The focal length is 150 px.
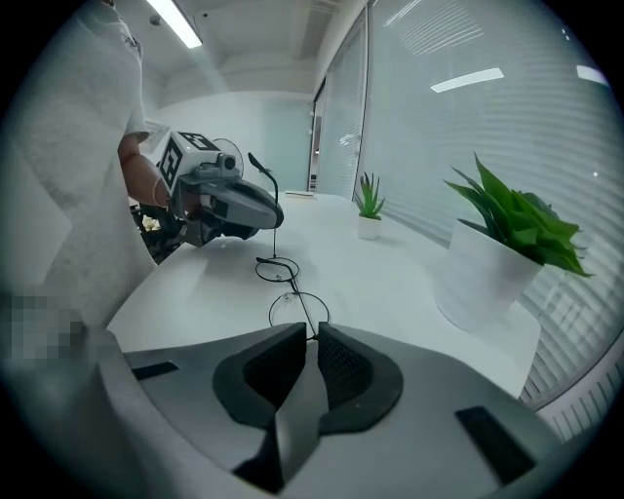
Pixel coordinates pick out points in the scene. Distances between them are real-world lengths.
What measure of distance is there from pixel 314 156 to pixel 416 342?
9.487 feet

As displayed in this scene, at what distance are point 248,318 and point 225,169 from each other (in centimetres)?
19.9

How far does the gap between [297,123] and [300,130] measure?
0.135m

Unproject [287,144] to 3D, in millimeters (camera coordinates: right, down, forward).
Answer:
(-427, -1842, 2228)

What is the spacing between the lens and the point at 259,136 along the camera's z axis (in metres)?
2.097

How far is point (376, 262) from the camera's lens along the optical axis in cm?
22.6

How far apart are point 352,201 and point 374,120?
46.3 centimetres

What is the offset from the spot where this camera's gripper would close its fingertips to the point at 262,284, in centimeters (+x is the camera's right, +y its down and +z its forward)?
(-5.1, -1.3, 6.3)

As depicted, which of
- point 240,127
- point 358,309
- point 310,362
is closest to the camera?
point 310,362

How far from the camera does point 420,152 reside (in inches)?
14.53

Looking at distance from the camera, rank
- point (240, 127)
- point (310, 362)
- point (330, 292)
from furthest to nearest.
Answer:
point (240, 127)
point (330, 292)
point (310, 362)

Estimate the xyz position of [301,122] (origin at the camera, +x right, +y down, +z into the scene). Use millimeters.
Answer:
(-171, -2221, 2077)

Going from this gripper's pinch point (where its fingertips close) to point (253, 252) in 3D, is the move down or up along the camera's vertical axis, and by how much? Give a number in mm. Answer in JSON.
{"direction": "up", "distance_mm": 49}

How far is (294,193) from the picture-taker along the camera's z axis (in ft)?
2.586

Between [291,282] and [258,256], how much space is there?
0.079 meters

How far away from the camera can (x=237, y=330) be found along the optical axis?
11.3 centimetres

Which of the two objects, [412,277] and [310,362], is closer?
[310,362]

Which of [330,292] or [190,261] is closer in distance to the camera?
[330,292]

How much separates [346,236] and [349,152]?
830mm

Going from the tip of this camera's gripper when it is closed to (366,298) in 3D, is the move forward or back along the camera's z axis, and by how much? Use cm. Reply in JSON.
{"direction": "forward", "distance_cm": 5.0}

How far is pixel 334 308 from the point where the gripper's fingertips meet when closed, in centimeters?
4.8

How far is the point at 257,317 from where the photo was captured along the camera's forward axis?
0.128 metres

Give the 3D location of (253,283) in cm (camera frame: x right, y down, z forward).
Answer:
(-7.0, 4.0, 17.0)

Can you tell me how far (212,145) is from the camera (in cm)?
16.8

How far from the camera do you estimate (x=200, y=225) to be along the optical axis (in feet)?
0.589

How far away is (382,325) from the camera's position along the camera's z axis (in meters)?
0.125
